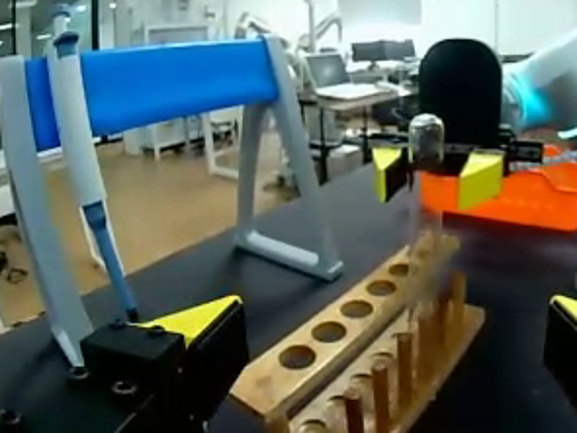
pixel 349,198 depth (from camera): 70.6 cm.
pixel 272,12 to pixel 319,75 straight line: 363.6 cm.
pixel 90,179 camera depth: 26.4 cm.
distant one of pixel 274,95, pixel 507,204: Pixel 507,204.
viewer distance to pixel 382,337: 34.4 cm.
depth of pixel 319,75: 239.0 cm.
